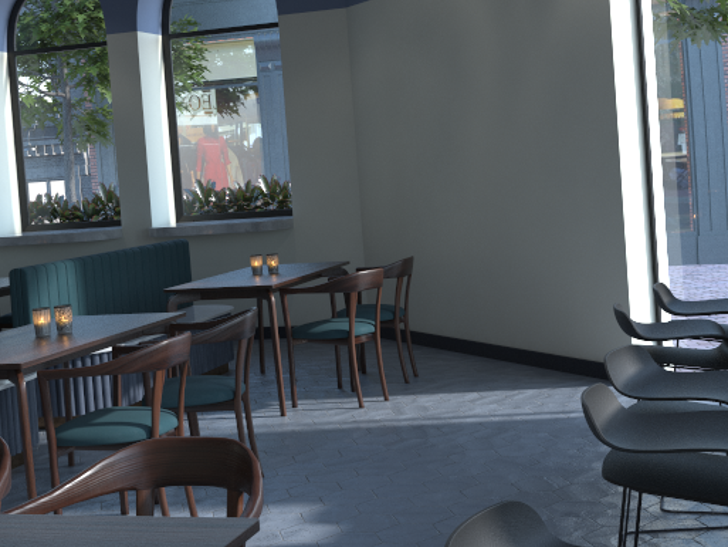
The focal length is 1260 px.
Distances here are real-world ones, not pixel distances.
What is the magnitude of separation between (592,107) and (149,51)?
189 inches

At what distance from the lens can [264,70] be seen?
10.9m

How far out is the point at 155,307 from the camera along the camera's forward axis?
8769mm

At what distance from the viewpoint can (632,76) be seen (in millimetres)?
7346

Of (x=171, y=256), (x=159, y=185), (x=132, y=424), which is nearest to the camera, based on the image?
(x=132, y=424)

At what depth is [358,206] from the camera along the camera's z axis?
33.7 feet

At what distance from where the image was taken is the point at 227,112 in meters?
11.1

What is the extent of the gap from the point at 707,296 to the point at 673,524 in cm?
268

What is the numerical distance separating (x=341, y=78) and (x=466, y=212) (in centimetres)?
199

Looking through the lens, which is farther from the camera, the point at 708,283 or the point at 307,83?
the point at 307,83

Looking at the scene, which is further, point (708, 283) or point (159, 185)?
point (159, 185)

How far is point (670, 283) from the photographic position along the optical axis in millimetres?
7379

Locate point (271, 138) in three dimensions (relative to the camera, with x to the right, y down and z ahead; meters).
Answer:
(-0.81, -1.18, 10.97)

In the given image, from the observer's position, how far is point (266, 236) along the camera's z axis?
10542mm

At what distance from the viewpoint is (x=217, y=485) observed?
2.97 m

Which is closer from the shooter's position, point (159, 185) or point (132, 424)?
point (132, 424)

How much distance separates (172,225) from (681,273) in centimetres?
498

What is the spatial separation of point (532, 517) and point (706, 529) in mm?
2753

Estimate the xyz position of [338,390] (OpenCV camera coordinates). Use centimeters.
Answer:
(-16, 73, 797)

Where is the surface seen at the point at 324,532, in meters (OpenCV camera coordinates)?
(-0.15, 1.00, 4.92)

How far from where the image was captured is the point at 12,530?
2.44m

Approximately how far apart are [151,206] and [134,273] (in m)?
2.44

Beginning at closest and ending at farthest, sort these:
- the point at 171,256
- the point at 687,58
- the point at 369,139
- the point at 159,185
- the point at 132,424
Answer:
1. the point at 132,424
2. the point at 687,58
3. the point at 171,256
4. the point at 369,139
5. the point at 159,185
